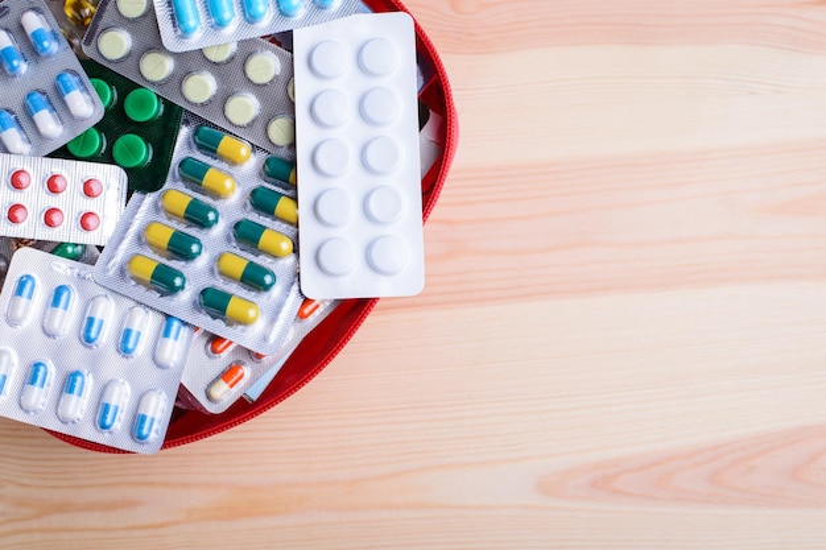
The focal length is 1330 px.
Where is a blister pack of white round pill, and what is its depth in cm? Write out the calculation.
Location: (359, 157)
Edge pixels: (356, 15), (362, 297)
Apparent size = √((362 − 356)² + (297 − 15)²) = 282 px
Physical size ≈ 9.0 cm
Depth = focal length × physical size / apparent size = 1330 × 9.0 / 282 = 42.4 cm
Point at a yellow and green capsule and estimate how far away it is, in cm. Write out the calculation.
Location: (263, 238)
Edge pixels: (232, 226), (292, 251)
Apparent size = √((292 − 232)² + (251 − 226)²) = 65 px
Physical size ≈ 2.0 cm
Depth = focal length × physical size / apparent size = 1330 × 2.0 / 65 = 40.9 cm
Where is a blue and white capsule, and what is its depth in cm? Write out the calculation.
Location: (149, 416)
Edge pixels: (140, 442), (157, 391)
Apparent size = √((157 − 140)² + (442 − 391)²) = 54 px
Physical size ≈ 1.7 cm
Depth = focal length × physical size / apparent size = 1330 × 1.7 / 54 = 41.9 cm
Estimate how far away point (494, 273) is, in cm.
45.3
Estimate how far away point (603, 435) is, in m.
0.454
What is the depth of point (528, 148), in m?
0.457
